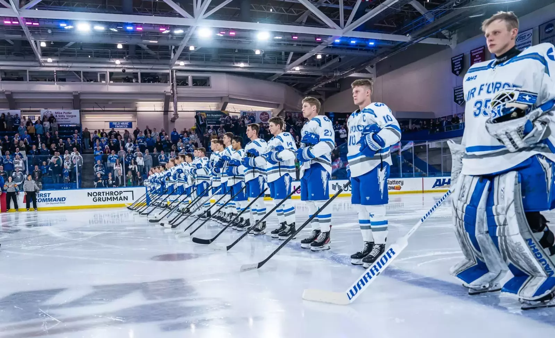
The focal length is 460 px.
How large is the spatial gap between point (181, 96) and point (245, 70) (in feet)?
14.2

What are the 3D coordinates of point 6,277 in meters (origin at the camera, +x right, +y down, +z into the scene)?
(-2.26, 0.91, 3.80)

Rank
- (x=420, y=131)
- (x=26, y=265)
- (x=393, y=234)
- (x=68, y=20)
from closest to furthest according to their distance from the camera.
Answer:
(x=26, y=265) → (x=393, y=234) → (x=68, y=20) → (x=420, y=131)

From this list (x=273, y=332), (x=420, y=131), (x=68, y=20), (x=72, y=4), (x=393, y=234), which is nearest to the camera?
(x=273, y=332)

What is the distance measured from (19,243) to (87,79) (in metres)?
19.2

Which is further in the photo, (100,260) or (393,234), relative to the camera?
(393,234)

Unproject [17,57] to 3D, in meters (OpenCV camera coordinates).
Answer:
(-11.40, -4.91, 19.95)

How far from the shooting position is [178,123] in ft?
82.6

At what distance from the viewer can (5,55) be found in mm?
19891

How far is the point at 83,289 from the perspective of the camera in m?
3.23

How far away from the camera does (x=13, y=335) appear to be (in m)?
2.23

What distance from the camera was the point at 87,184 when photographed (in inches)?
550

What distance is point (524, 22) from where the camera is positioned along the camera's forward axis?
53.6 ft

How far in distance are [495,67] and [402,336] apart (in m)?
1.45

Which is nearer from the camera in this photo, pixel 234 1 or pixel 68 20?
pixel 68 20

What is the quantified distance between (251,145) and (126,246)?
2075 millimetres

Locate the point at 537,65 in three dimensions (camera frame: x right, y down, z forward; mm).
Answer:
(1265, -505, 2217)

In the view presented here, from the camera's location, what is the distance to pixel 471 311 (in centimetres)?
235

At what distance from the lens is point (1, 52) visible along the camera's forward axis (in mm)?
20453

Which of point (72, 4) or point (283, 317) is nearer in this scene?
point (283, 317)

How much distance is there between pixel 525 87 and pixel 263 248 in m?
3.21

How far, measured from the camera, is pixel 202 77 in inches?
977

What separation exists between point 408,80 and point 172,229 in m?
18.2
